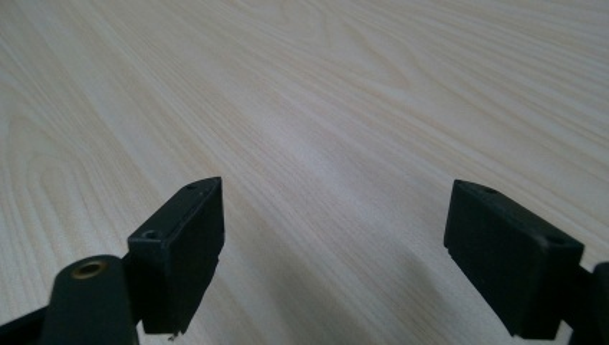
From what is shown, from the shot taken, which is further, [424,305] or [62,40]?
[62,40]

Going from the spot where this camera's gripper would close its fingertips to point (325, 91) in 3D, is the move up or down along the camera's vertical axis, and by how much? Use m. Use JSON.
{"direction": "up", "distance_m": 0.050}

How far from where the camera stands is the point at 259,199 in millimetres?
138

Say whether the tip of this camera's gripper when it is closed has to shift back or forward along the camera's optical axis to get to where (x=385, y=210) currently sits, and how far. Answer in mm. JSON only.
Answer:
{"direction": "forward", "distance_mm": 18}

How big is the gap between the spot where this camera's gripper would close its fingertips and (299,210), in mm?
26

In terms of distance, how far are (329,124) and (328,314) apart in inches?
3.45

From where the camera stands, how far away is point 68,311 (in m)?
0.049

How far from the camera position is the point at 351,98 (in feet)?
0.542

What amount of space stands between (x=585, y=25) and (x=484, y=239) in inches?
7.38

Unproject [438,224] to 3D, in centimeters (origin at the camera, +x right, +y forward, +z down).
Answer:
(5.4, 12.5, 2.1)

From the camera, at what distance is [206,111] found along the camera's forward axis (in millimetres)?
169

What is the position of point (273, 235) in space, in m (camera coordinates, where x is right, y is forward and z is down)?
(-0.012, 0.129, 0.026)

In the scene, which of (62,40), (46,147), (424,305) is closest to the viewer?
(424,305)

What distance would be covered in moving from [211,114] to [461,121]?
0.127 meters

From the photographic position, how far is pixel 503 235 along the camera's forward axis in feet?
0.235

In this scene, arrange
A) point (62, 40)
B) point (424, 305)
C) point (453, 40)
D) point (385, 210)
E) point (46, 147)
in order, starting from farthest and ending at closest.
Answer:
1. point (62, 40)
2. point (453, 40)
3. point (46, 147)
4. point (385, 210)
5. point (424, 305)

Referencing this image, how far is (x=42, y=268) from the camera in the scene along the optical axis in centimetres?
12.8

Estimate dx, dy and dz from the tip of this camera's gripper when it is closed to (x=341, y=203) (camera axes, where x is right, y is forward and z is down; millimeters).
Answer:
(7, 21, 7)

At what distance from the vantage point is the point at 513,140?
14.4 centimetres

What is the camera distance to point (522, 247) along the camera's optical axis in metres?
0.066

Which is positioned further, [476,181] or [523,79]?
[523,79]

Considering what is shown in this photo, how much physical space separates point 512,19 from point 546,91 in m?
0.062

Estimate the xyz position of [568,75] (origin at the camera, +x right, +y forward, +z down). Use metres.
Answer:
(0.138, 0.162, -0.051)

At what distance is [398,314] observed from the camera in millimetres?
109

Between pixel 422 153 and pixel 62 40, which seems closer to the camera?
pixel 422 153

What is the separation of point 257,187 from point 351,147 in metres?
0.048

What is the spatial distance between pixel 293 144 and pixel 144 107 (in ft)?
0.295
